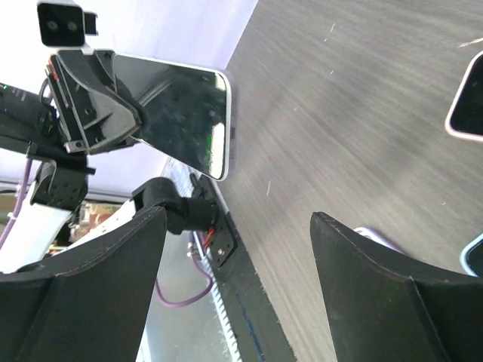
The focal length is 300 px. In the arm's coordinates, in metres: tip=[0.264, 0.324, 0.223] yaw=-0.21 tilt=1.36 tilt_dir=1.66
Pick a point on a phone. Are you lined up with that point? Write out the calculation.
Phone: at (463, 124)
Going straight down, the gripper lands at: (424, 246)
Offset right in the picture ≈ 0.055 m
Offset up in the picture ≈ 0.094 m
Picture right, in the arm's axes = (cos(yaw), sin(yaw)) = (cos(-0.21), sin(-0.21)) = (0.978, -0.208)
Picture up, in the arm's axes = (-sin(yaw), cos(yaw)) = (0.208, 0.978)
Move = offset right · picture right + offset up · picture up = 0.055 · (0.978, -0.208) + 0.094 · (0.208, 0.978) = (0.073, 0.080) m
Target = tip + move = (0.264, 0.324) + (0.073, 0.080) = (0.337, 0.404) m
Distance to move = √(0.073² + 0.080²) = 0.108 m
Lined up (within 0.02 m)? 0.108 ≥ 0.02, so no
